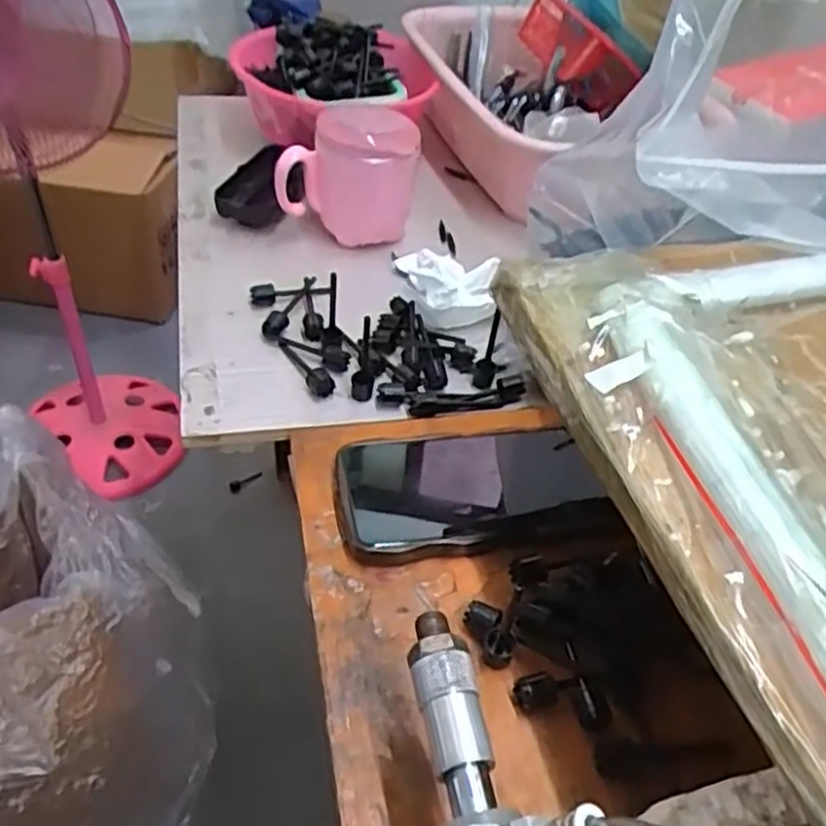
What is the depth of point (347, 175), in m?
0.562
